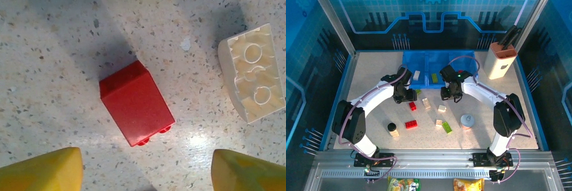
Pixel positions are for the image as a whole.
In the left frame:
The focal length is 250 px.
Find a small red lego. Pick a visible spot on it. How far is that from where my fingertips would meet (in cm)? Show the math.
Where the fingertips would meet: at (146, 162), depth ≈ 9.3 cm
Small red lego: at (137, 103), depth ≈ 14.6 cm
Forward = object depth - fingertip depth = 14.6 - 9.3 = 5.3 cm
Right of the fingertips ≈ -0.4 cm
Down from the fingertips ≈ -1.5 cm
Straight-line distance = √(forward² + right² + down²) = √(5.3² + (-0.4)² + (-1.5)²) = 5.5 cm
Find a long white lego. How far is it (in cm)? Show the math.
Location: (252, 73)
Edges: (224, 80), (277, 68)
Apparent span = √((277 - 224)² + (80 - 68)²) = 54 px
Real span ≈ 3.7 cm
Depth = focal length × real span / apparent span = 250 × 3.7 / 54 = 17.1 cm
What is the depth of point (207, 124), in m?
0.196
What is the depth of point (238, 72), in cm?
16.6
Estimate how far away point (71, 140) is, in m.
0.176
